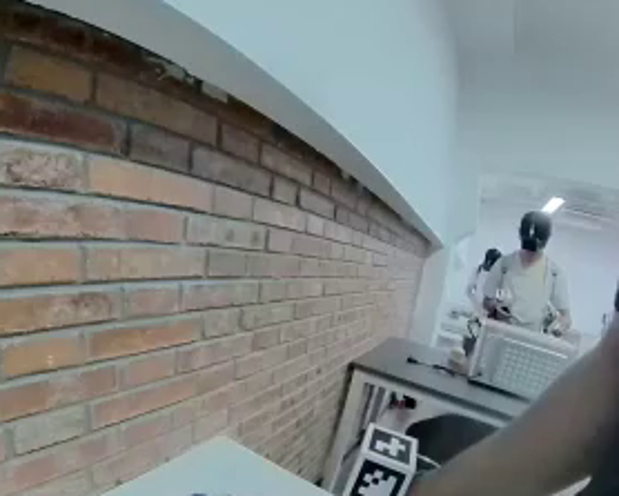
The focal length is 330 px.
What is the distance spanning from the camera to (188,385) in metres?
0.569

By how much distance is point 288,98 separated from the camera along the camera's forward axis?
1.827 feet

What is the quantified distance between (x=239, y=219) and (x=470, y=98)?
9.651ft

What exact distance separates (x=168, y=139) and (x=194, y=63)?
4.68 inches

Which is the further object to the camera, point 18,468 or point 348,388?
point 348,388

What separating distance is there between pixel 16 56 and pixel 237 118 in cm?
39.5

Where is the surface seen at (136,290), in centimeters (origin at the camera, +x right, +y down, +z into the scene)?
(-25.2, 5.5, 45.2)

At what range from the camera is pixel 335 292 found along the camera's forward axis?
46.39 inches

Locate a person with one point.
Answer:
[526,270]

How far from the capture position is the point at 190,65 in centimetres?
44.6

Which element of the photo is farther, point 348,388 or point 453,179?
point 453,179

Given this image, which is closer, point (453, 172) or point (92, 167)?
point (92, 167)

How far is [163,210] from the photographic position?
493mm

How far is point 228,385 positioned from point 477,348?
1219 mm

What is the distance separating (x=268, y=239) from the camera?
2.527 feet

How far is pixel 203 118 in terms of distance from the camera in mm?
556

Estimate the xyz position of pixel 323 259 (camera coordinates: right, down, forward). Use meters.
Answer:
(0.044, 0.033, 1.057)

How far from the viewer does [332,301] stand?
1173 millimetres
